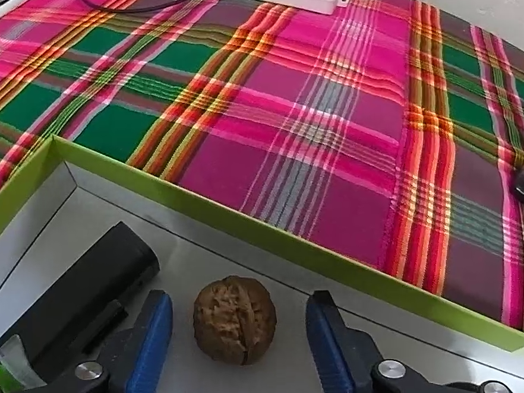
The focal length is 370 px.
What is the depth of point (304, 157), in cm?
17.4
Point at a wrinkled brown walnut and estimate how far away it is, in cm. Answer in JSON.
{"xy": [234, 328], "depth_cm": 10.8}
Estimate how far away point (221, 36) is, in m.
0.237
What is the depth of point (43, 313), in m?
0.104
